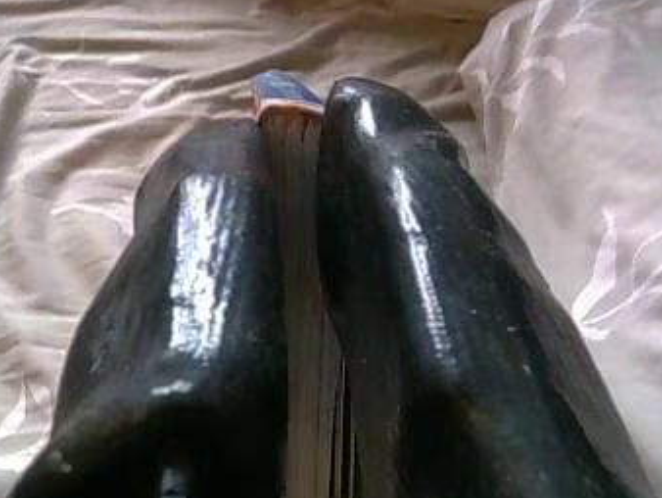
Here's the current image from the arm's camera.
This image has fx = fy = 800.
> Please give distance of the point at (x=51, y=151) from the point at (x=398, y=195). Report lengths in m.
About 0.601 m.
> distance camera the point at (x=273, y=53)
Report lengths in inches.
I'd estimate 27.8 in.
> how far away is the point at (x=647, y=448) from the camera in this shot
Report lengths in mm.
379 mm, roughly.
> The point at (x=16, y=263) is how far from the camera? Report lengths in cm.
Maybe 53.6 cm.
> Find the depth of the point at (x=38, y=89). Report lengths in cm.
Roughly 67.4 cm from the viewpoint.
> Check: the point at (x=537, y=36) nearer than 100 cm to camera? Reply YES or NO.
YES
